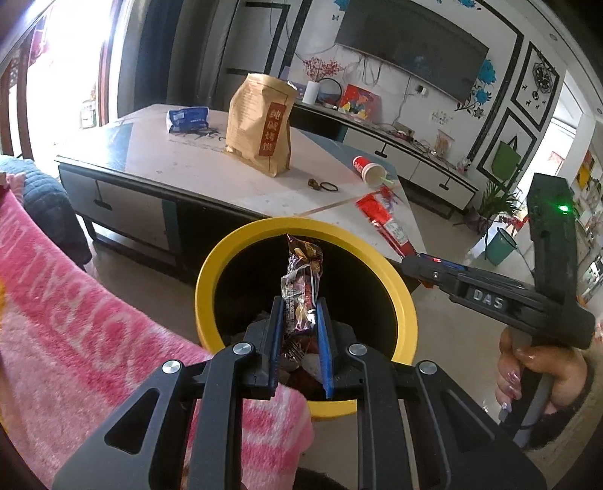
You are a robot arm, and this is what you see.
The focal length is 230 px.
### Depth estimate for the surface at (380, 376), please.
The depth is 0.063 m.

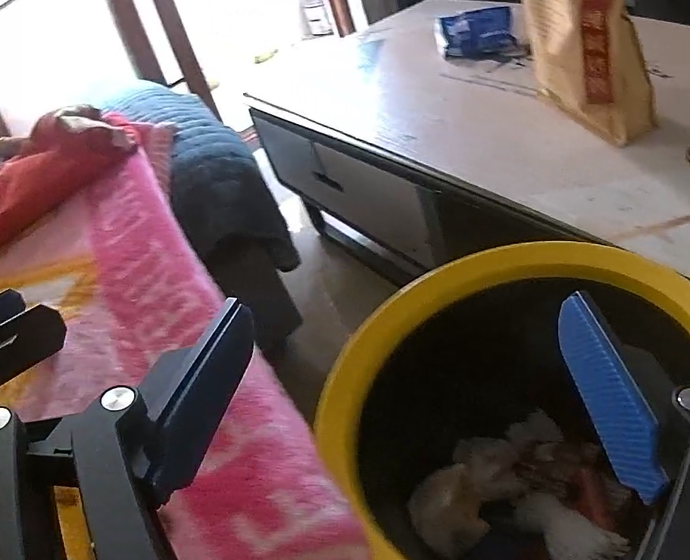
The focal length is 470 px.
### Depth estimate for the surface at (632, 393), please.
The depth is 0.077 m.

